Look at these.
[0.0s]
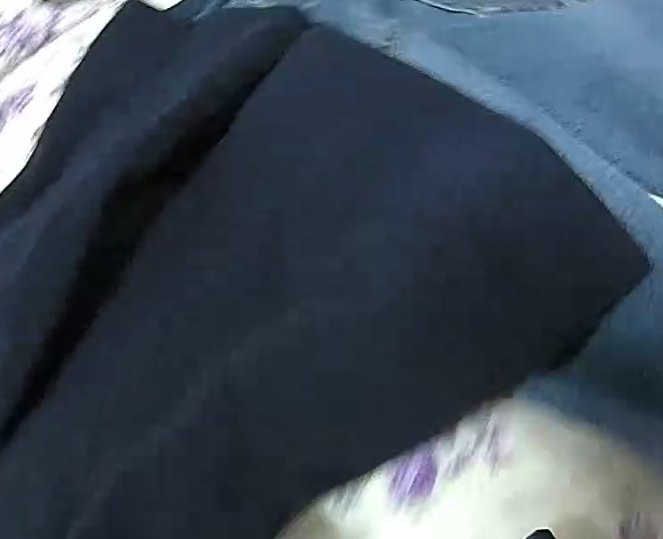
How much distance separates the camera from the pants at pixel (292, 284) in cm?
16.7 cm.
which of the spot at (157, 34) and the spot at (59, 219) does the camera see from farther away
The spot at (157, 34).
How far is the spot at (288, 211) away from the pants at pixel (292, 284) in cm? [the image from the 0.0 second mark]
2.8 cm.
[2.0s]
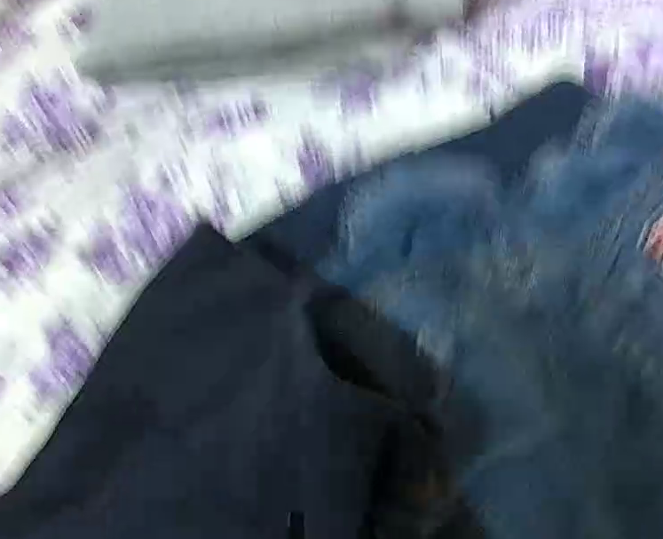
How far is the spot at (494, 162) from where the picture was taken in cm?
21.0 cm.
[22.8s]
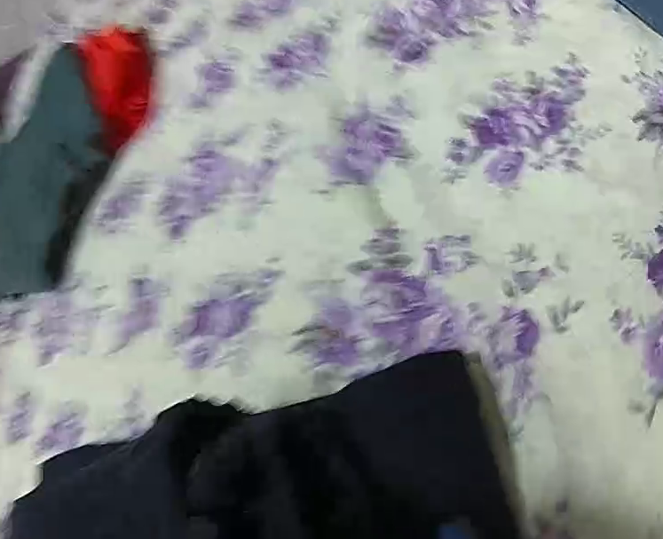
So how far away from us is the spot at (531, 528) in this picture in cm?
14.1 cm.
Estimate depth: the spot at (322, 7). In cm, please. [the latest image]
32.0 cm.
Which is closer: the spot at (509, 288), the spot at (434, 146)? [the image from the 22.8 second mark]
The spot at (509, 288).
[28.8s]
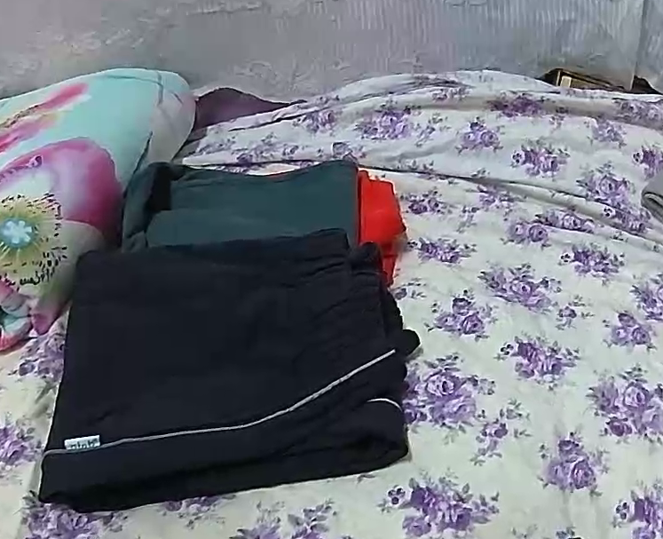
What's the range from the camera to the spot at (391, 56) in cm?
66.1 cm.
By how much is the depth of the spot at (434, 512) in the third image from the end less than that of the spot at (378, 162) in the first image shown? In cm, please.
3.8 cm.
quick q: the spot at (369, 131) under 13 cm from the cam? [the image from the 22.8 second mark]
No.
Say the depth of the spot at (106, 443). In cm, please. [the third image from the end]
17.9 cm.
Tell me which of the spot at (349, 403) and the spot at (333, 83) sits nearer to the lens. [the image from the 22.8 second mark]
The spot at (349, 403).
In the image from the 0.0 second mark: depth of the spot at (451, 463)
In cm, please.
14.3 cm.
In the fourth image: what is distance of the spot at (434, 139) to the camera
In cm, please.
61.0 cm.
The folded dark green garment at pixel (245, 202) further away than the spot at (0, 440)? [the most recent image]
Yes.
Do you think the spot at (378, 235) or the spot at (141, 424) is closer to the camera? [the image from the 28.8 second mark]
The spot at (141, 424).
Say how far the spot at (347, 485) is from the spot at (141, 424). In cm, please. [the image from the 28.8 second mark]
13.8 cm.
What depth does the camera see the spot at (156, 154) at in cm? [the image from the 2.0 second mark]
30.9 cm.
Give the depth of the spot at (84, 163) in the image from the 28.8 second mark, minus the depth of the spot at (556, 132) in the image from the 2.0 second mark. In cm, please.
29.8 cm.
